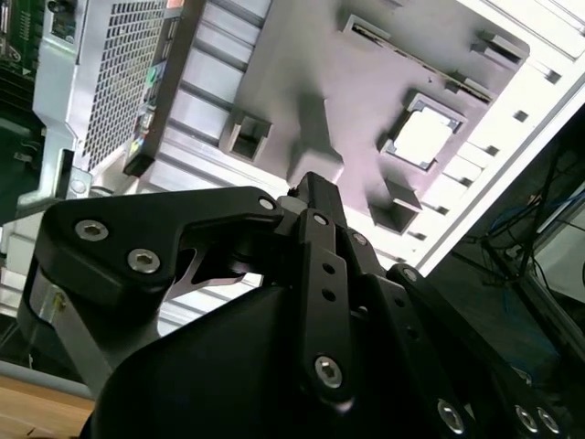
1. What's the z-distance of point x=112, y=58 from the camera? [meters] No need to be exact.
Looks like 0.21 meters.
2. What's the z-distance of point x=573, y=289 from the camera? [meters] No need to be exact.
Looks like 1.38 meters.
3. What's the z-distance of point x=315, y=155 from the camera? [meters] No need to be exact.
Looks like 0.22 meters.
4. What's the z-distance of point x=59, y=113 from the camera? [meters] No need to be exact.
Looks like 0.18 meters.
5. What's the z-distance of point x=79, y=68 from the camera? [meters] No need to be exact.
Looks like 0.17 meters.
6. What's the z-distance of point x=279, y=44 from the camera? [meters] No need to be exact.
Looks like 0.31 meters.
